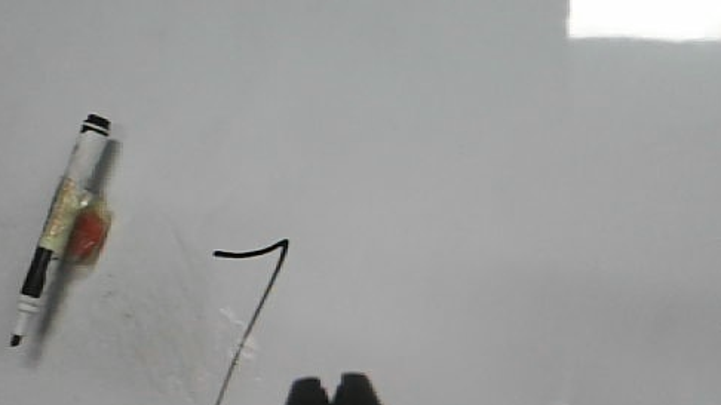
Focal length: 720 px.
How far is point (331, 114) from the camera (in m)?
0.377
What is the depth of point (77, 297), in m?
0.423
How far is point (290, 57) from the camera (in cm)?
39.2
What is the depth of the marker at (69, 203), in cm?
40.4
